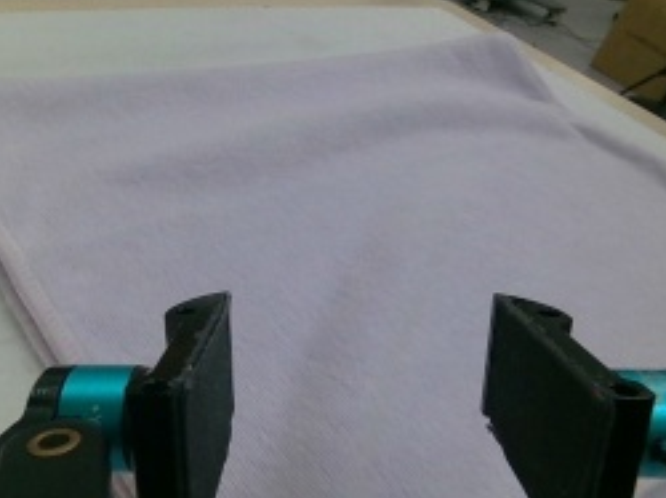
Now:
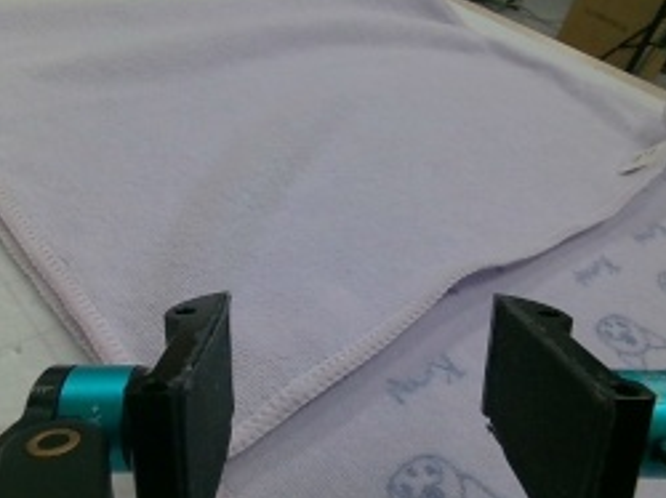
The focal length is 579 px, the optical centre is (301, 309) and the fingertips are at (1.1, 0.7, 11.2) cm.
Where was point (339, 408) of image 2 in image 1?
out of view
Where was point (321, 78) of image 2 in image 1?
[417, 179]
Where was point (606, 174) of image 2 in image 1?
out of view
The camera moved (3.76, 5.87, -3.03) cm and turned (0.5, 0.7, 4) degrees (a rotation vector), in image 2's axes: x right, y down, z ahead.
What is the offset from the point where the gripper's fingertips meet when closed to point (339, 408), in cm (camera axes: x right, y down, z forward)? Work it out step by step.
Match in image 1: out of view, so can't triangulate
Depth by eye ≈ 15.6 cm
Right of the camera = (x - centre x) · depth / focal length = (339 - 301) · 15.6 / 579 = 1.0 cm
Down from the camera = (y - centre y) · depth / focal length = (408 - 309) · 15.6 / 579 = 2.7 cm
From the fingertips = (right, down, depth) - fingertips = (1.0, 2.7, 15.6) - (1.1, 0.7, 11.2) = (-0.1, 2.0, 4.4) cm
Between the fingers? no
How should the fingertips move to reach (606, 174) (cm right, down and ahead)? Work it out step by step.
Match in image 1: out of view, so can't triangulate
Depth by eye ≈ 30.3 cm
Right of the camera = (x - centre x) · depth / focal length = (606 - 301) · 30.3 / 579 = 16.0 cm
Down from the camera = (y - centre y) · depth / focal length = (174 - 309) · 30.3 / 579 = -7.1 cm
From the fingertips = (right, down, depth) - fingertips = (16.0, -7.1, 30.3) - (1.1, 0.7, 11.2) = (14.9, -7.8, 19.1) cm
Between the fingers? no
